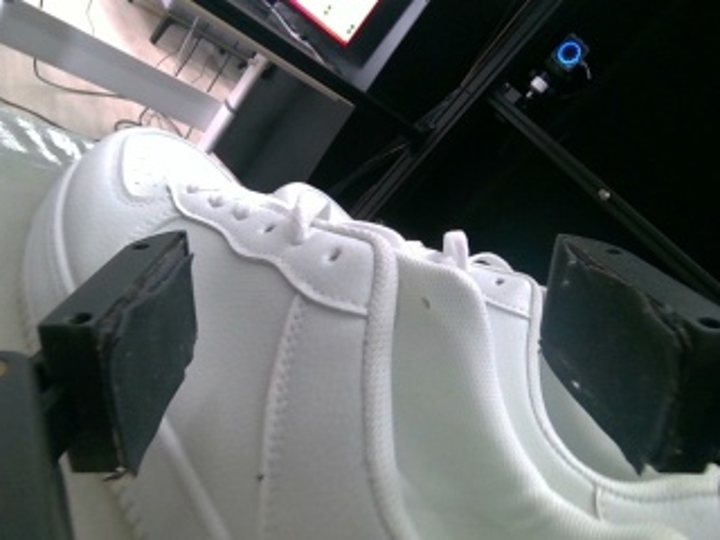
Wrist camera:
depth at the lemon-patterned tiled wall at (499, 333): not in frame
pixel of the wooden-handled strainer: not in the image
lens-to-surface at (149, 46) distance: 2380 millimetres
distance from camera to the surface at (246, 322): 132 millimetres
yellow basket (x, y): not visible
